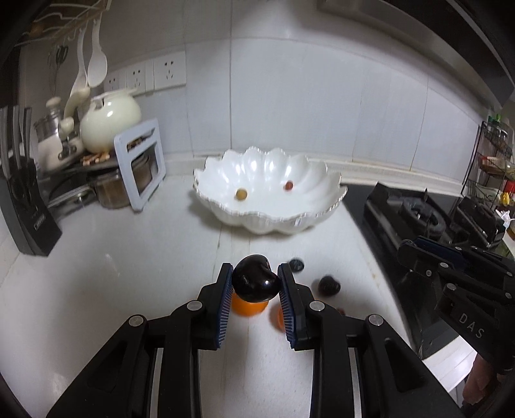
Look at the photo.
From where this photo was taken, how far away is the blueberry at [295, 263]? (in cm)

Depth: 26.5 centimetres.

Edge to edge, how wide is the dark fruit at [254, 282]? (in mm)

Maybe 24 millimetres.

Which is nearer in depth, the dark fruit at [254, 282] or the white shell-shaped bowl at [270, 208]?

The dark fruit, by the look of it.

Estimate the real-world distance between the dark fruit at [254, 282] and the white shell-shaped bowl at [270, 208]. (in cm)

About 28.2 centimetres, straight-line.

